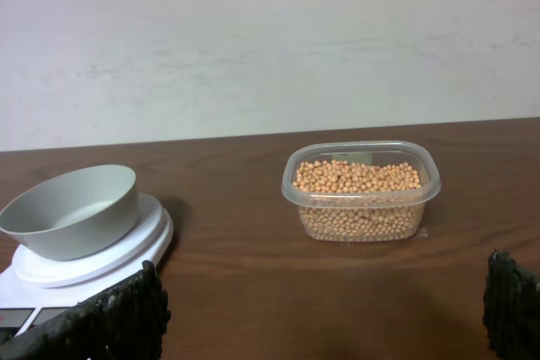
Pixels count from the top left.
<question>If the bowl at pixel (45,219) were slid to the scale at pixel (45,285), which way would it move in the image, down or up?
A: down
B: up</question>
<answer>A</answer>
<question>Can you say whether moving the gripper left would take it away from the bowl at pixel (45,219)?
A: Yes
B: No</question>
<answer>B</answer>
<question>Are the jaws located left of the scale at pixel (45,285) in this frame?
A: No
B: Yes</question>
<answer>A</answer>
<question>If the gripper moves 30 cm straight forward, do its fingertips undershoot the position level with the scale at pixel (45,285)?
A: Yes
B: No</question>
<answer>B</answer>
<question>Does 10 cm of forward motion overshoot the bowl at pixel (45,219), in terms of where the gripper's fingertips end up?
A: No
B: Yes</question>
<answer>A</answer>
